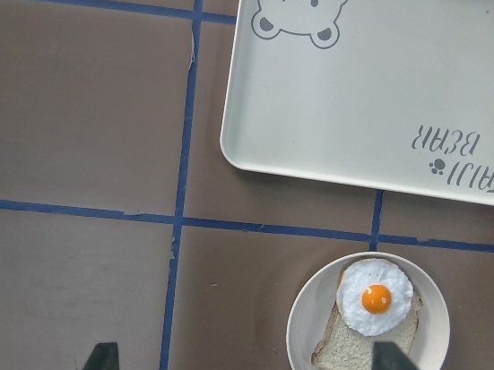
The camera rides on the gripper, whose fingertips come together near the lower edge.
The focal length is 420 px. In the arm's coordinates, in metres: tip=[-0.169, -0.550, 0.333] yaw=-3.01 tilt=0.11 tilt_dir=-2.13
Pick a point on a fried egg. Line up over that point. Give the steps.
Fried egg: at (375, 291)
Spot straight below the gripper: (202, 245)
Offset right in the picture ≈ 0.196 m
Offset up in the picture ≈ -0.056 m
Picture right, in the arm's axes = (cos(yaw), sin(yaw)) = (cos(-3.01), sin(-3.01)) = (-0.991, -0.131)
Picture up, in the arm's axes = (-sin(yaw), cos(yaw)) = (0.131, -0.991)
Move = offset right × picture right + offset up × picture up = 0.196 × (-0.991, -0.131) + (-0.056) × (0.131, -0.991) = (-0.202, 0.030) m
Goal = tip + move = (-0.169, -0.550) + (-0.202, 0.030) = (-0.371, -0.520) m
Distance to move = √((-0.202)² + 0.030²) = 0.204 m
Lined up to begin with (within 0.02 m)? 0.204 ≥ 0.02, so no
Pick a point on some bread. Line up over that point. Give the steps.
Bread: at (343, 354)
Spot straight below the gripper: (202, 245)
Offset right in the picture ≈ 0.165 m
Offset up in the picture ≈ -0.135 m
Picture right, in the arm's axes = (cos(yaw), sin(yaw)) = (cos(-3.01), sin(-3.01)) = (-0.991, -0.131)
Picture up, in the arm's axes = (-sin(yaw), cos(yaw)) = (0.131, -0.991)
Move = offset right × picture right + offset up × picture up = 0.165 × (-0.991, -0.131) + (-0.135) × (0.131, -0.991) = (-0.181, 0.112) m
Goal = tip + move = (-0.169, -0.550) + (-0.181, 0.112) = (-0.350, -0.438) m
Distance to move = √((-0.181)² + 0.112²) = 0.213 m
Lined up to begin with (within 0.02 m)? 0.213 ≥ 0.02, so no
